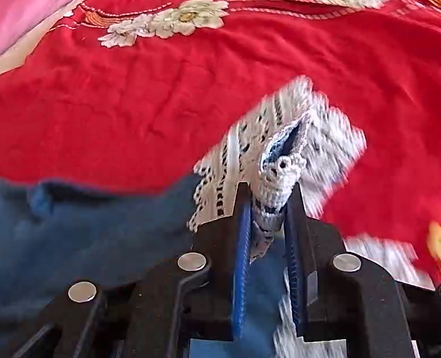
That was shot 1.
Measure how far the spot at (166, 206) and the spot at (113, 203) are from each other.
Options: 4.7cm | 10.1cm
4.7cm
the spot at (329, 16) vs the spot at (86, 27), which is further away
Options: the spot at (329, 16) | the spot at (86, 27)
the spot at (86, 27)
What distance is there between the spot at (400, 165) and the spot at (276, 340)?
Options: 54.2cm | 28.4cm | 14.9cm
14.9cm
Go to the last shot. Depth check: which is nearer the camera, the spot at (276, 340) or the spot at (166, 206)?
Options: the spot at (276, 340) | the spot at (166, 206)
the spot at (276, 340)
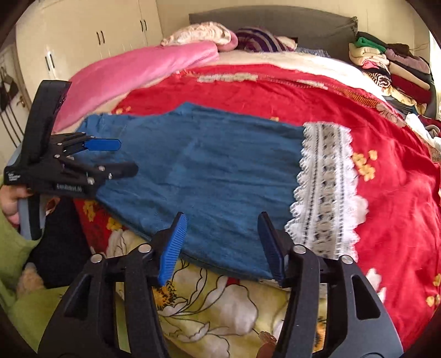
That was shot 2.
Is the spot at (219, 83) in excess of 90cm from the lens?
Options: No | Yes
No
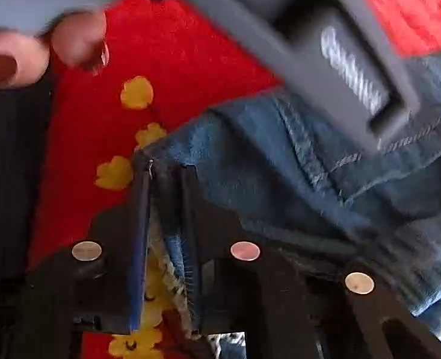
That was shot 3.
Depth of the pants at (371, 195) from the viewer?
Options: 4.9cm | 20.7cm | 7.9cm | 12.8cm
12.8cm
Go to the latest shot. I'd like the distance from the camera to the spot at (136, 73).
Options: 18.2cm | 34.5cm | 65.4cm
18.2cm
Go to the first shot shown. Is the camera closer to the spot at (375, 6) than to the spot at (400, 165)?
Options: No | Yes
No
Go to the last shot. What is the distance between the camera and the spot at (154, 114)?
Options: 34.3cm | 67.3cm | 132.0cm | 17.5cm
17.5cm
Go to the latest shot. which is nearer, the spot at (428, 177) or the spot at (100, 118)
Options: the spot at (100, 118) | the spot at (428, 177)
the spot at (428, 177)
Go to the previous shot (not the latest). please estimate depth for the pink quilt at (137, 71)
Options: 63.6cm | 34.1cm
63.6cm
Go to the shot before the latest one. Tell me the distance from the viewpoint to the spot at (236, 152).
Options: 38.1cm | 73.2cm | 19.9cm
19.9cm
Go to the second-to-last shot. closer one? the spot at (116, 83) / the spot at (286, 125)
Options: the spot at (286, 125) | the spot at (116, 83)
the spot at (286, 125)
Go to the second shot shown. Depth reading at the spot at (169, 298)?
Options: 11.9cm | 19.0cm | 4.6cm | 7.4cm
11.9cm
